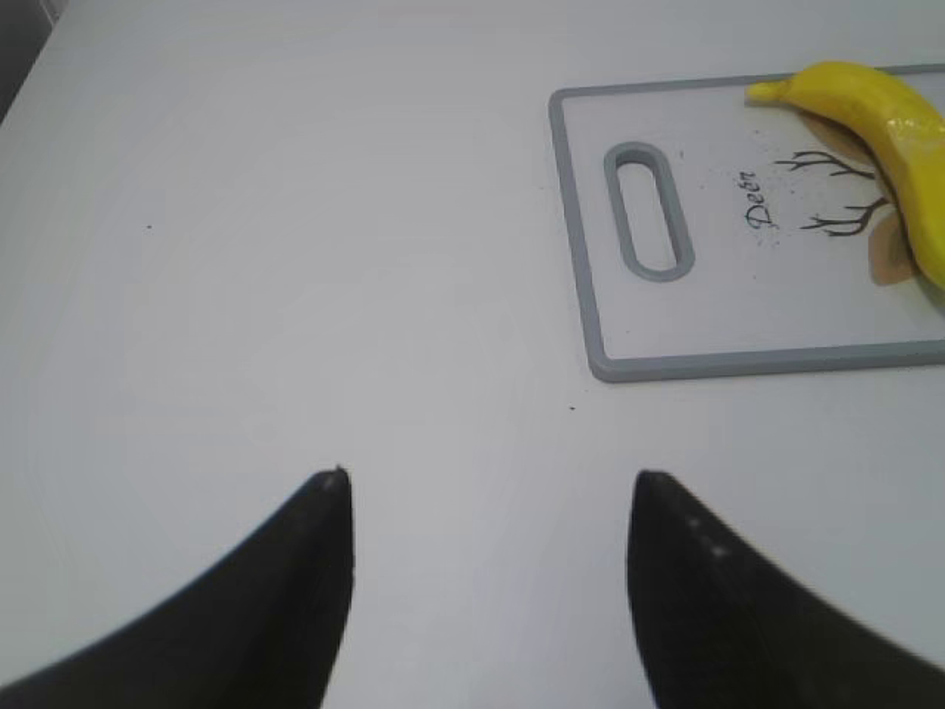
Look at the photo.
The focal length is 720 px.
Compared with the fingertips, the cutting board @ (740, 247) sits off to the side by 146 millimeters right.
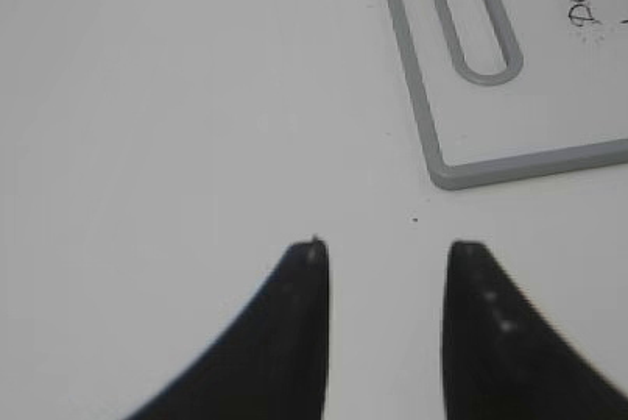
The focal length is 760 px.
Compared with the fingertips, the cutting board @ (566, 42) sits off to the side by 108 millimeters right.
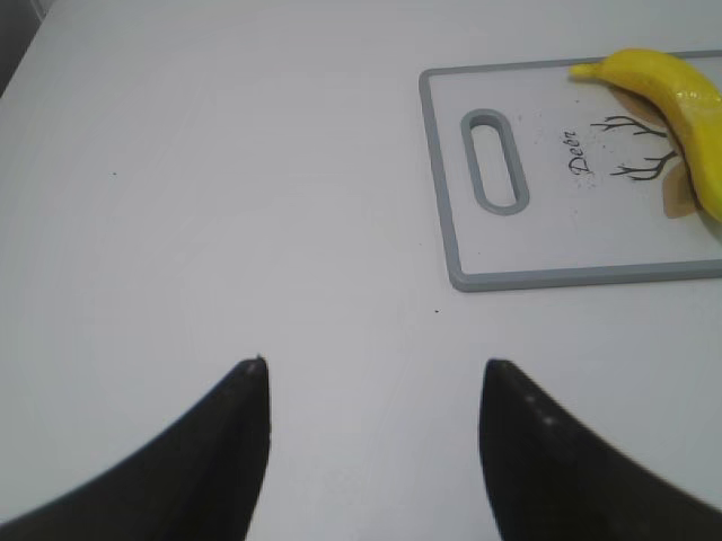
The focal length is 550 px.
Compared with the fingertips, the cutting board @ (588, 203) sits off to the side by 160 millimeters right.
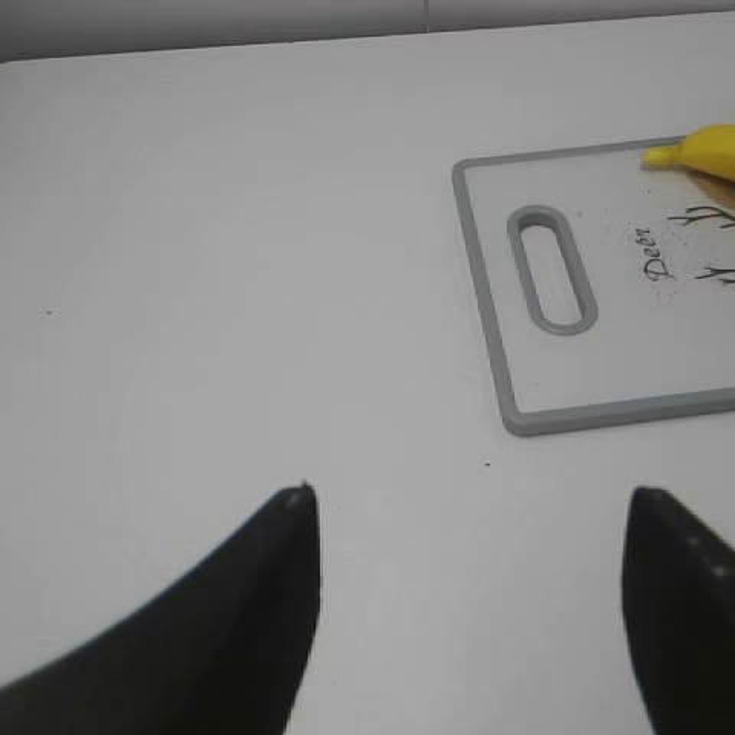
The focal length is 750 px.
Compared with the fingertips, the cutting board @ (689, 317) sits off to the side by 129 millimeters right.
